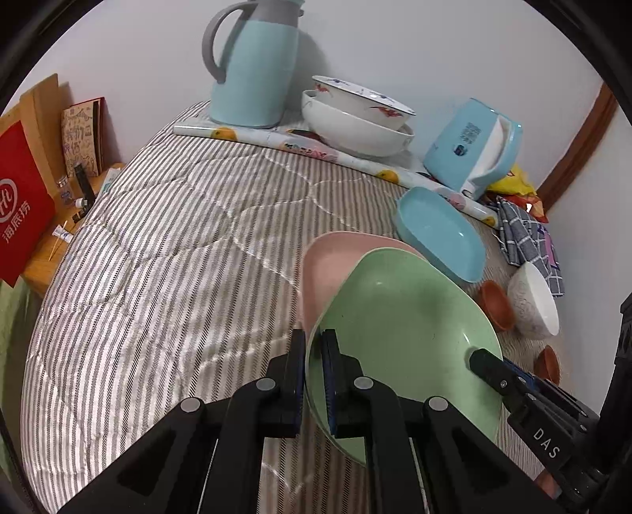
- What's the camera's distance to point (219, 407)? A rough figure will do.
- 3in
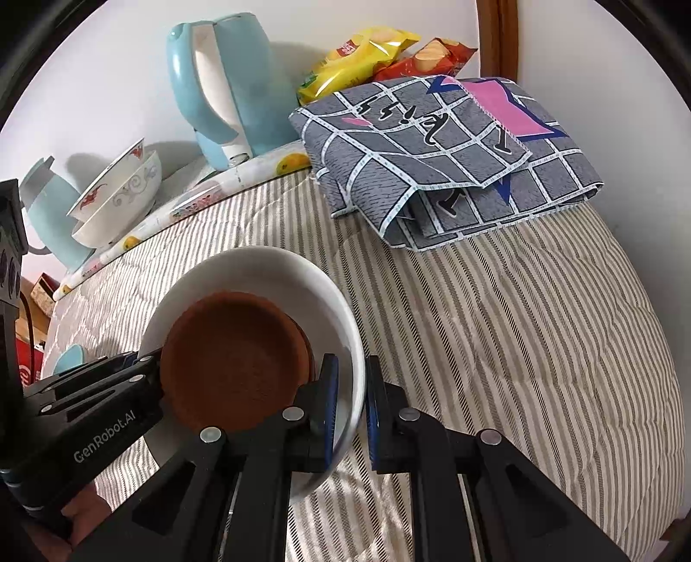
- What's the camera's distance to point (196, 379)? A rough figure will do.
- 4in
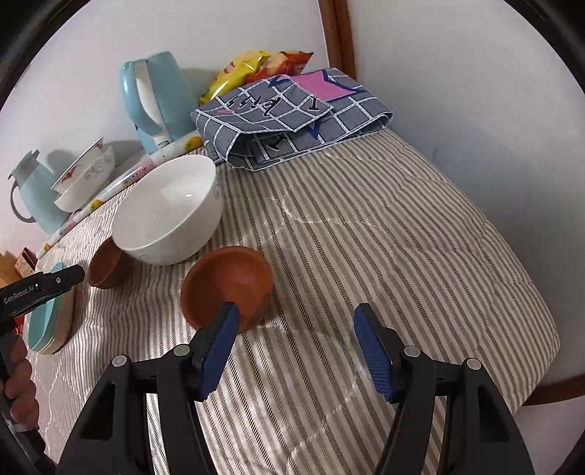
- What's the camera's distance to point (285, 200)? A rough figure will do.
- 9in
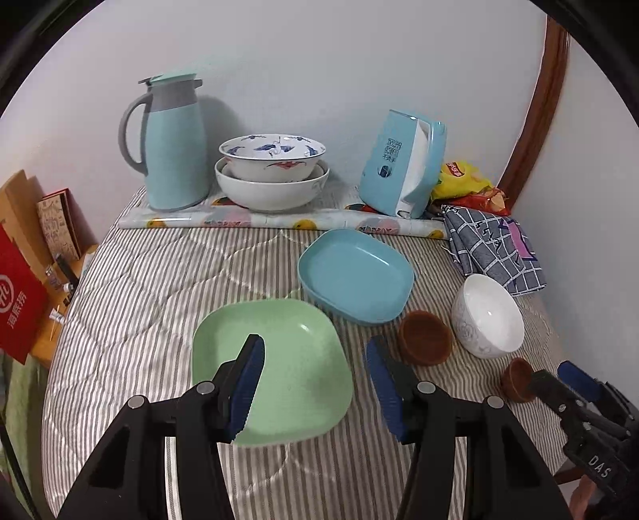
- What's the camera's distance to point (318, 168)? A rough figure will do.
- 16in
